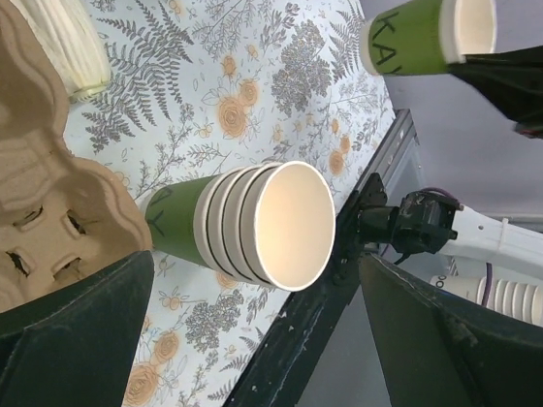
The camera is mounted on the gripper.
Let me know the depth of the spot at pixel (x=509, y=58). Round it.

13 in.

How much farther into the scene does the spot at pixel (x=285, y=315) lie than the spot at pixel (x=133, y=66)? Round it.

7 in.

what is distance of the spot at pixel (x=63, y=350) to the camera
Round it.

3 in.

